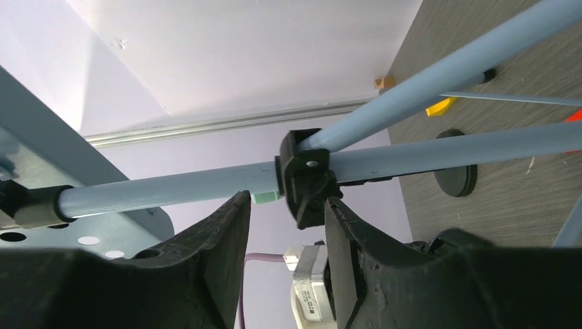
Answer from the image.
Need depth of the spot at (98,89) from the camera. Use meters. 0.684 meters
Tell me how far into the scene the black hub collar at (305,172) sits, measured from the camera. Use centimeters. 17.4 centimeters
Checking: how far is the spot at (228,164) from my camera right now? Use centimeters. 86.7 centimeters
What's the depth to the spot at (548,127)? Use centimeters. 18.5 centimeters
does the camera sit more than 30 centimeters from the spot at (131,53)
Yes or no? Yes
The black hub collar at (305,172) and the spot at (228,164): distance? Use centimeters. 72.0 centimeters
